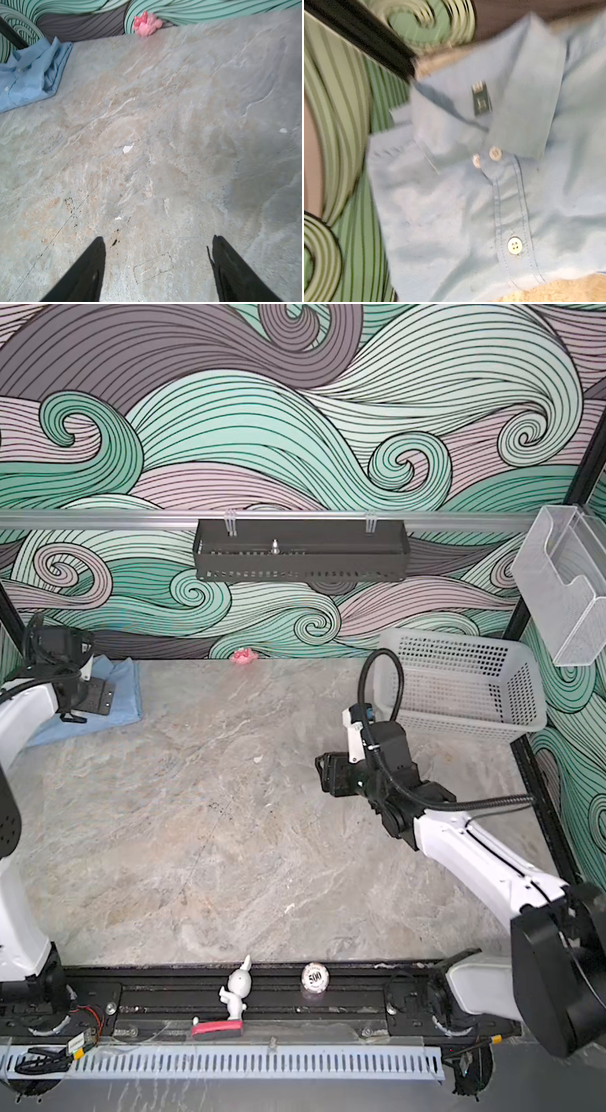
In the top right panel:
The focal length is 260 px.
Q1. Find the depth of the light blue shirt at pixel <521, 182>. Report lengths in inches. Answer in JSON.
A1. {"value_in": 8.1}

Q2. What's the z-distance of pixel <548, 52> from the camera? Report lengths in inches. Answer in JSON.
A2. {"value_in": 8.6}

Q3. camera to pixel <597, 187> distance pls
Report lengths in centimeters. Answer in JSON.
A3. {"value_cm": 16.6}

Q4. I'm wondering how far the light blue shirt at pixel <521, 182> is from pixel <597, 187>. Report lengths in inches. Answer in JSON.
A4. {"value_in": 2.4}

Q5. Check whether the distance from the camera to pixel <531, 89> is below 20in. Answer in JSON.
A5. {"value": true}

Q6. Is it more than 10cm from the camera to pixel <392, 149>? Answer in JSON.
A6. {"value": true}

